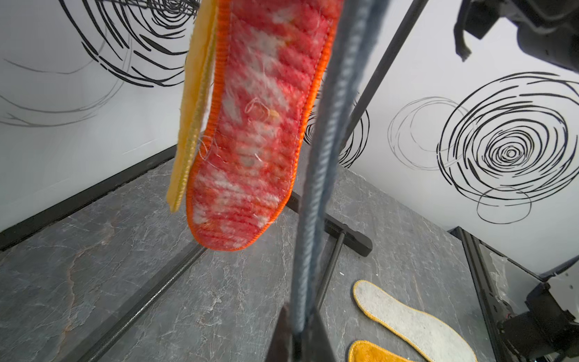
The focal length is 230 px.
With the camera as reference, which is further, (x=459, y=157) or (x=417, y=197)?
(x=417, y=197)

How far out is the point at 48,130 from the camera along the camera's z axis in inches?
12.13

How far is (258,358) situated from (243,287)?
3.36 inches

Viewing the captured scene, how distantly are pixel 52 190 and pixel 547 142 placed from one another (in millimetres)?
966

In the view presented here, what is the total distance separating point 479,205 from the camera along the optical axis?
649 millimetres

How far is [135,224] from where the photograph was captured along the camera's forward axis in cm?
34.6

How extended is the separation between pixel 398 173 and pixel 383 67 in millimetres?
449

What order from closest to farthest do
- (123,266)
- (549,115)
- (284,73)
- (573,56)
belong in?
(284,73) < (573,56) < (123,266) < (549,115)

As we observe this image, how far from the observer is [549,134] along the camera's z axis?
20.46 inches

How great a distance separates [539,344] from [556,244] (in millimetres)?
388

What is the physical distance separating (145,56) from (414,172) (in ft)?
2.261

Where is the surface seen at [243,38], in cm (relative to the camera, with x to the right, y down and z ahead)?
(-2.2, -6.5, 11.5)

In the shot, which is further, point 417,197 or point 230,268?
point 417,197

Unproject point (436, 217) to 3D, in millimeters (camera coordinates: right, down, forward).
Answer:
(461, 108, 712)

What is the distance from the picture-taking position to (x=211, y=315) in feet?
0.988

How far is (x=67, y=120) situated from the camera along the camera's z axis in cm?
32.4

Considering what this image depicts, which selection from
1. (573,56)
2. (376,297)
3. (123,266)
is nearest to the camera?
(573,56)

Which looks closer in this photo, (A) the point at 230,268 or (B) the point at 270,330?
(B) the point at 270,330

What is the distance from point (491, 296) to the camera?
0.514 meters

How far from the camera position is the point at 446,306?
0.458 meters

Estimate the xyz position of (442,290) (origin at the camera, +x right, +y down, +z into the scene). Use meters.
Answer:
(0.329, 0.219, 0.485)

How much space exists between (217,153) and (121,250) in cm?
26.5

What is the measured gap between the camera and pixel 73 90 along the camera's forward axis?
31.5cm
